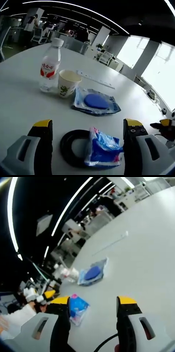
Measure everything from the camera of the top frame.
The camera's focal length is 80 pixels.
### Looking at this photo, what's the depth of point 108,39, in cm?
Around 538.5 cm.

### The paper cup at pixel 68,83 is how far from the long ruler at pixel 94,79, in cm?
30.5 cm

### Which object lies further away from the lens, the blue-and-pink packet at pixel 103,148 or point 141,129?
The blue-and-pink packet at pixel 103,148 is the more distant one.

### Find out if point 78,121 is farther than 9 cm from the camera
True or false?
true

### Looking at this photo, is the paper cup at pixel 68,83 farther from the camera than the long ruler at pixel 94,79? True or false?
false

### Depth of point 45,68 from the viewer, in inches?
It's about 7.3 in away.

